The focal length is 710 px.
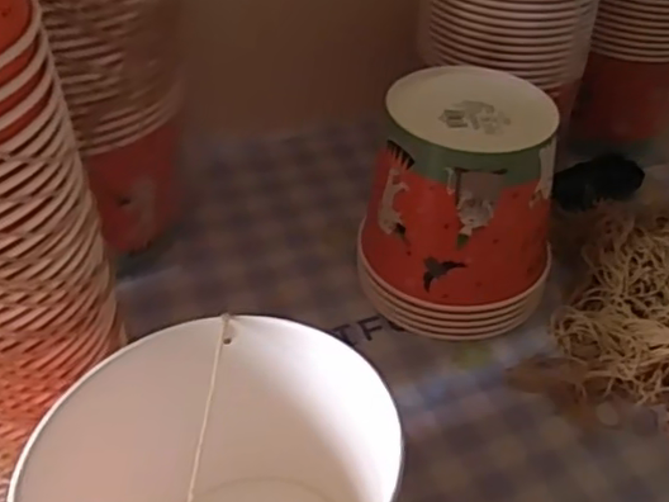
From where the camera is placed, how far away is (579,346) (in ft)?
1.797

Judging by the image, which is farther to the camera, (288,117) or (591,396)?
(288,117)

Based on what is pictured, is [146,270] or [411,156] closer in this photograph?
[411,156]

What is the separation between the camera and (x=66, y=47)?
0.478 meters

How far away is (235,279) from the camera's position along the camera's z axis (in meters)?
0.626

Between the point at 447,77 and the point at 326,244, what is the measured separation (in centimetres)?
20.1

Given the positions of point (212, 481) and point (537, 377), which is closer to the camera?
point (212, 481)

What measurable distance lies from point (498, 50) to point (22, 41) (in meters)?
0.376

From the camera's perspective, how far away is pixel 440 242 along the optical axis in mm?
520

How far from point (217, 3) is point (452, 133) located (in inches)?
22.91

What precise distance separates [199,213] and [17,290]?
30.3 centimetres

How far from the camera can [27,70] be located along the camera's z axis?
35.4cm

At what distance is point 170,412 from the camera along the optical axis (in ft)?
1.255

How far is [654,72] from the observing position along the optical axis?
0.702 m

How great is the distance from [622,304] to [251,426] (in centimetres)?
31.8

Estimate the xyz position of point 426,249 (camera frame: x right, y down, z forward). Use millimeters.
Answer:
(71, -2, 529)

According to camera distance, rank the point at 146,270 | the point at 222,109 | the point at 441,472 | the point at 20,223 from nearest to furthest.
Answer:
1. the point at 20,223
2. the point at 441,472
3. the point at 146,270
4. the point at 222,109

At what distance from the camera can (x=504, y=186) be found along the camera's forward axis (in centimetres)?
48.9

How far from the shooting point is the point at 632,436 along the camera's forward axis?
0.491 metres

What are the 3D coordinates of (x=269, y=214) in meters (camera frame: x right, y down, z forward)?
(-0.056, -0.035, 0.693)

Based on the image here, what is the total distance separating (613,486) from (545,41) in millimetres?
357

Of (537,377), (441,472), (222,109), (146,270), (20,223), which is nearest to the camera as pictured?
(20,223)

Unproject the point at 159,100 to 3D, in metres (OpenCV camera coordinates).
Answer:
(-0.124, -0.112, 0.551)
